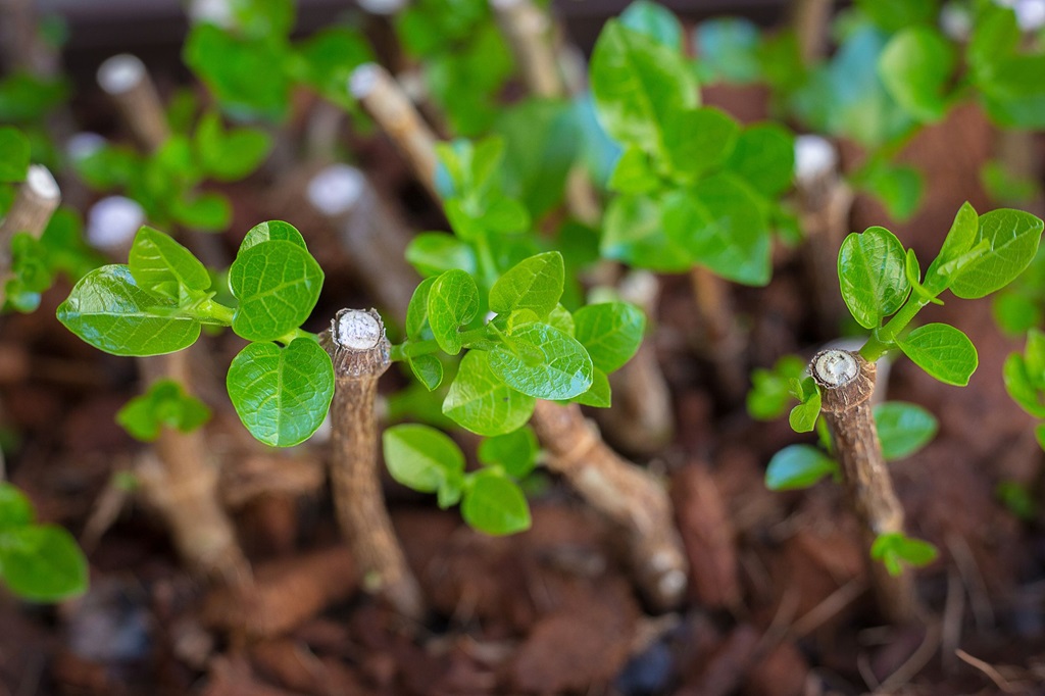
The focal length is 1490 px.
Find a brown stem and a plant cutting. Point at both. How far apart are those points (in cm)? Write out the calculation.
Brown stem: at (361, 458), depth ≈ 30.8 cm
Plant cutting: at (553, 421), depth ≈ 30.5 cm
Gap across the image ≈ 4.0 cm
Depth gap = 30.8 - 30.5 = 0.3 cm
Distance = √(gap across the image² + depth gap²) = √(4.0² + 0.3²) = 4.0 cm
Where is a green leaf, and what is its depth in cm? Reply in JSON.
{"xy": [125, 315], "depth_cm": 26.3}
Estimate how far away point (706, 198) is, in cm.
32.0
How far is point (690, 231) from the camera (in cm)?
32.0
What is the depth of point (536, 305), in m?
0.269
